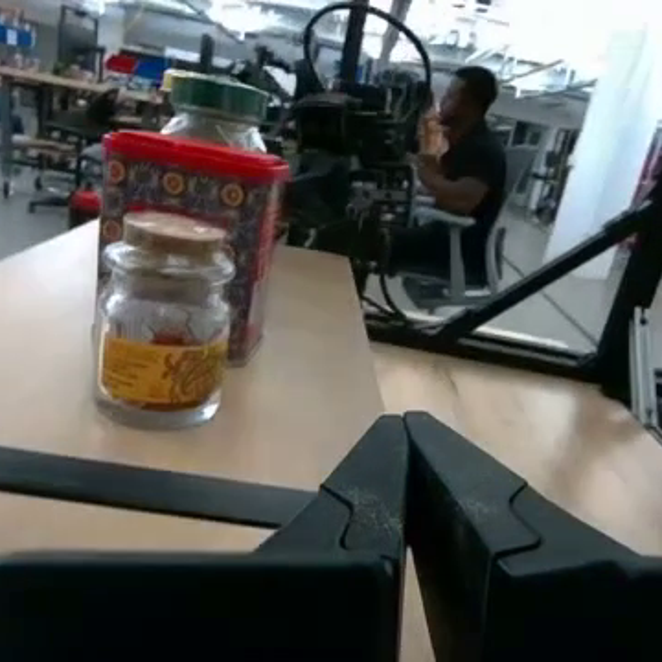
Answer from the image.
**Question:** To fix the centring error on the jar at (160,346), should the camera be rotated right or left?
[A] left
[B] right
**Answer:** A

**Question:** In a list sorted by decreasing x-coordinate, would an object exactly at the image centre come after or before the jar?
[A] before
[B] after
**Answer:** A

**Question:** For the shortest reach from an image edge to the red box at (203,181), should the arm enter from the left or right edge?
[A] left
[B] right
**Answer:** A

